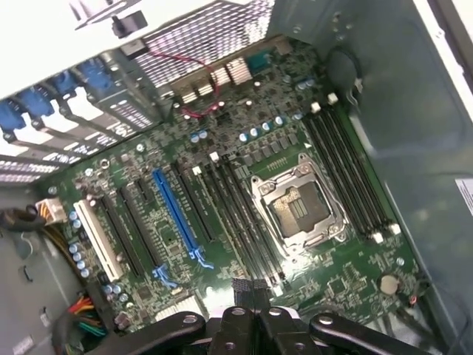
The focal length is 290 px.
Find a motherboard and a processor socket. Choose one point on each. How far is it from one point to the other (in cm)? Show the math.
Motherboard: at (260, 188), depth ≈ 30.2 cm
Processor socket: at (301, 211), depth ≈ 30.7 cm
Offset across the image ≈ 4.9 cm
Depth offset = 30.7 - 30.2 = 0.5 cm
Straight-line distance = √(offset across the image² + depth offset²) = √(4.9² + 0.5²) = 4.9 cm
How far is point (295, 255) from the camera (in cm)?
30.5
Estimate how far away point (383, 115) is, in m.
0.257
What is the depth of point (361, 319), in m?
0.308
